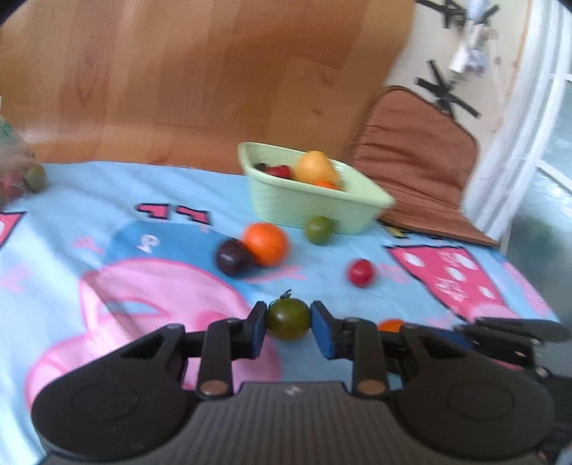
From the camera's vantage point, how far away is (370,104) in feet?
1.322

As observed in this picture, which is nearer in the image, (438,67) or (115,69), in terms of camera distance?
(115,69)

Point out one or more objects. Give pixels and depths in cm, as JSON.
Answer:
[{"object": "dark green tomato", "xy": [289, 319], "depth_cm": 14.3}]

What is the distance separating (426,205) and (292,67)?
1.237 feet

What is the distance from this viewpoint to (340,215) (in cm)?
27.3

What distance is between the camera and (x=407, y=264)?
0.285 metres

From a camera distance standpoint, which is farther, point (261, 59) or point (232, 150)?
point (232, 150)

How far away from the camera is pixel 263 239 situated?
200 millimetres

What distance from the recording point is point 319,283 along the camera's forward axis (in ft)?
0.709

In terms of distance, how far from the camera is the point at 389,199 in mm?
295

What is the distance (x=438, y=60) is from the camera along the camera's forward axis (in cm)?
36.7

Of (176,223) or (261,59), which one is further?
(261,59)

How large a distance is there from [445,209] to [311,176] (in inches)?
14.97

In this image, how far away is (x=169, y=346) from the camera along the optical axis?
0.077 m

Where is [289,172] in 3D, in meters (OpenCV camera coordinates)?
(-0.005, -0.101, 0.357)

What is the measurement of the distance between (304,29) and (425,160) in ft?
1.152

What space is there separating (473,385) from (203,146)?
0.418 metres

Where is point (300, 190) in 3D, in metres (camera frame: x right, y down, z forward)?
(0.008, -0.051, 0.242)
